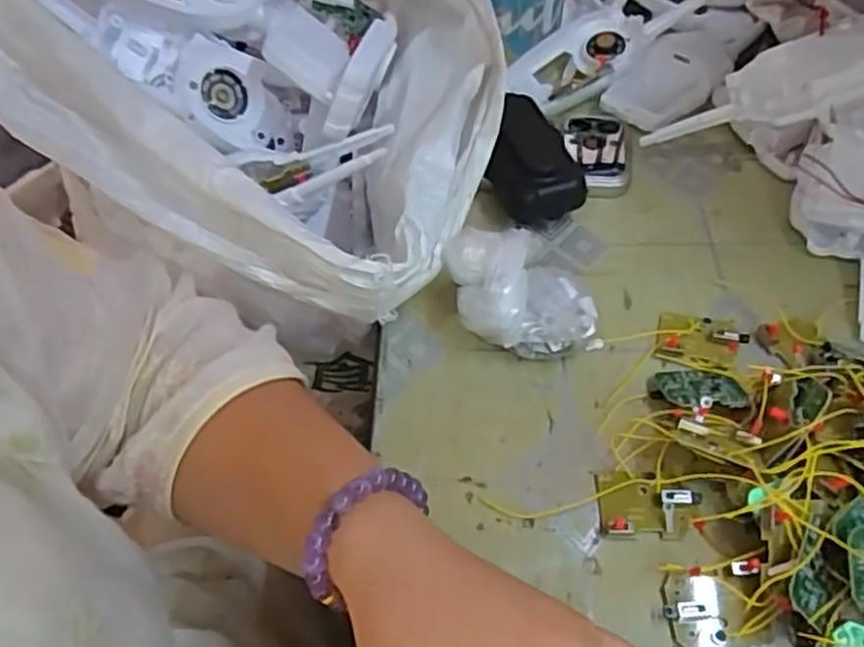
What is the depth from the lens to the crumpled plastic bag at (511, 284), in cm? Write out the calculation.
Edge pixels: (456, 310), (597, 311)
True size parallel to the image plane: about 7.6 cm
Size in the image = sqrt((597 - 456)^2 + (311 - 310)^2) = 141 px
Focal length: about 720 px
Depth = focal length * true size / size in the image = 720 * 7.6 / 141 = 38.8 cm
